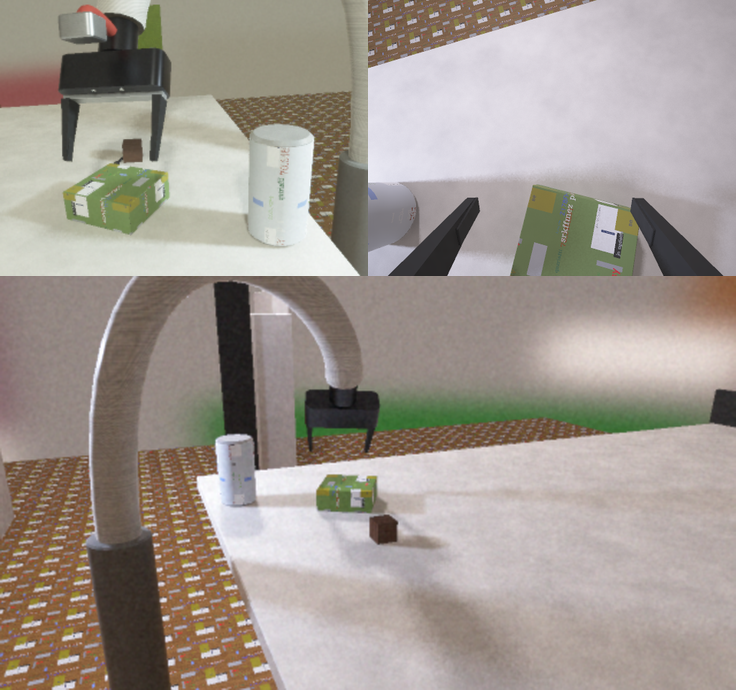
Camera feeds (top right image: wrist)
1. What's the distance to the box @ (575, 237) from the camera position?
16.5 cm
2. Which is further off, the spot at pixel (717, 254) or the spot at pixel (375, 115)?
The spot at pixel (375, 115)
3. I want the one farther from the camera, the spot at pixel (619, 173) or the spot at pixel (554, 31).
The spot at pixel (554, 31)
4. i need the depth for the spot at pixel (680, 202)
20.4 cm
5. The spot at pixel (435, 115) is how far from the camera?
24.1 cm
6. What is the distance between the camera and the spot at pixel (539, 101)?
23.8 cm
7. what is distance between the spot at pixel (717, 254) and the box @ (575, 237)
15.1 cm
